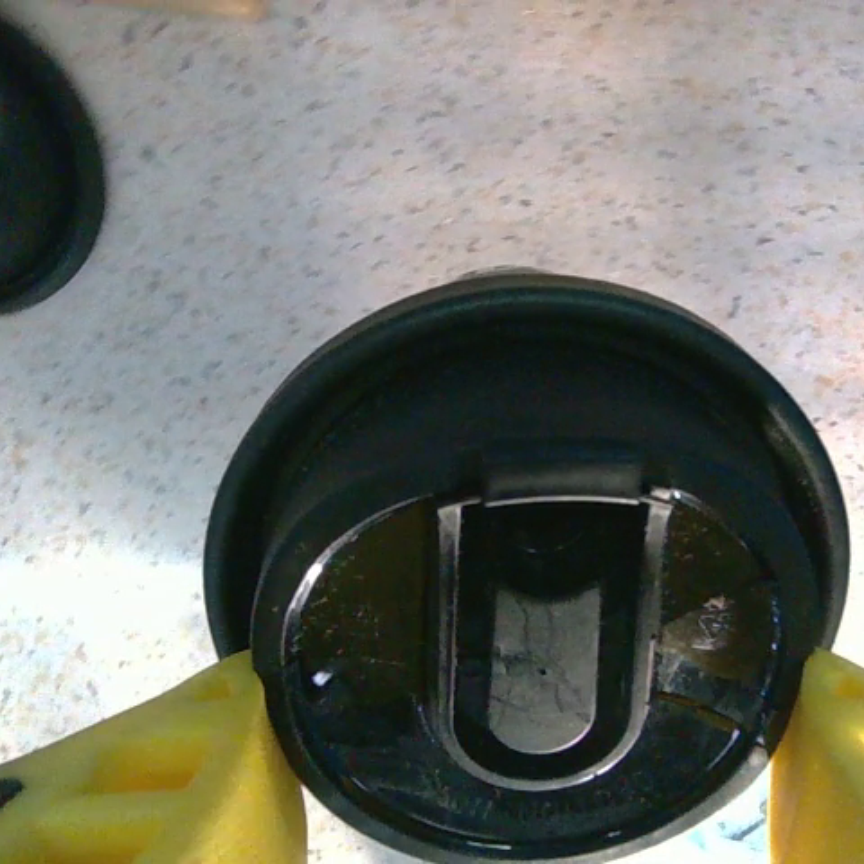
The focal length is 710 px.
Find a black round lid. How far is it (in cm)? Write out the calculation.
Pixel: (27, 188)
Opposite edges: (26, 305), (27, 40)
Apparent size = sqrt((27 - 26)^2 + (305 - 40)^2) = 265 px
Actual size ≈ 7.2 cm
Distance from the camera = focal length * actual size / apparent size = 710 * 7.2 / 265 = 19.3 cm
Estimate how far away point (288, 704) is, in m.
0.082
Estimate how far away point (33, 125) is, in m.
0.188
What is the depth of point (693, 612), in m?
0.085
